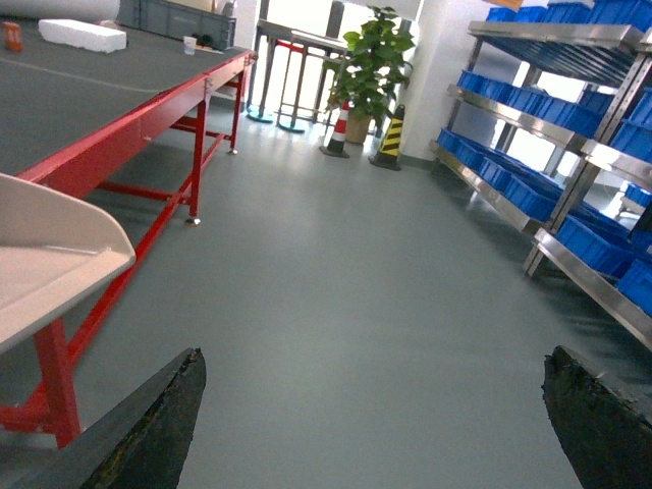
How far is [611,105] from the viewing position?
2277mm

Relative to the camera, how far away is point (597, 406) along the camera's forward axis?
0.079 m

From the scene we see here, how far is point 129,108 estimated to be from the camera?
3.684 ft

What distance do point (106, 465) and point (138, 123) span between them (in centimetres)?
120.8

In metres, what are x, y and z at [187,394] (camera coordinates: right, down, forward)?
(-0.032, 0.031, 0.088)

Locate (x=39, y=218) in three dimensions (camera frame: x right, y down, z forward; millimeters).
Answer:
(-211, -25, 290)

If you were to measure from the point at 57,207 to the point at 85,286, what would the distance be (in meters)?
0.076

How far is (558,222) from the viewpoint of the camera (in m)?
2.550

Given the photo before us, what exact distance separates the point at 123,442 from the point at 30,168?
857 mm

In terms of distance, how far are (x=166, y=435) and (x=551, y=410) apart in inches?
3.35

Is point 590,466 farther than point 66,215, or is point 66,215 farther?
point 66,215

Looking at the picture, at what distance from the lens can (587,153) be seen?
2.251 m

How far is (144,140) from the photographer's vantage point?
3.806 feet

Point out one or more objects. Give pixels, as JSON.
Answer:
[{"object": "shelf", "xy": [568, 143]}, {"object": "grey floor", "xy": [357, 305]}]

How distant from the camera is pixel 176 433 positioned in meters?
0.085

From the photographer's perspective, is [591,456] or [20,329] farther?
[20,329]

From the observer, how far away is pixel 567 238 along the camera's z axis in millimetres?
2308

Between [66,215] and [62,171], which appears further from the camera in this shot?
[62,171]
